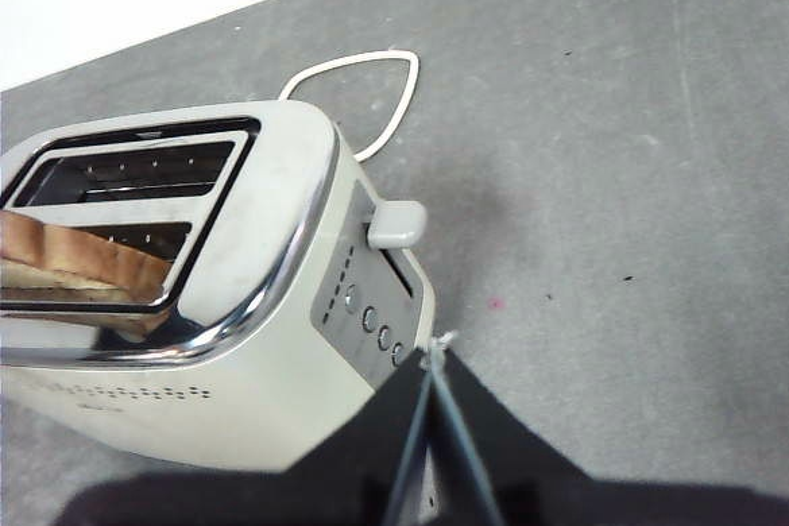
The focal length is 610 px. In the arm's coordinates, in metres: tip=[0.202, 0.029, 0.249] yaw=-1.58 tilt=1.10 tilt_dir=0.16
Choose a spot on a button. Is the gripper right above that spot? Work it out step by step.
Button: at (398, 224)
Spot straight below the gripper: below the picture
Error right in the picture: about -0.055 m
Error up in the picture: about 0.139 m
Picture right, in the arm's axes = (cos(yaw), sin(yaw)) = (cos(-1.58), sin(-1.58)) = (-0.009, -1.000)
Picture up, in the arm's axes = (-sin(yaw), cos(yaw)) = (1.000, -0.009)
Move = error right * picture right + error up * picture up = -0.055 * (-0.009, -1.000) + 0.139 * (1.000, -0.009) = (0.139, 0.054) m
New position = tip + move = (0.202, 0.029) + (0.139, 0.054) = (0.341, 0.083) m
Distance to move = sqrt(0.139^2 + 0.054^2) = 0.149 m
Lined up (within 0.02 m)? 0.149 >= 0.02, so no
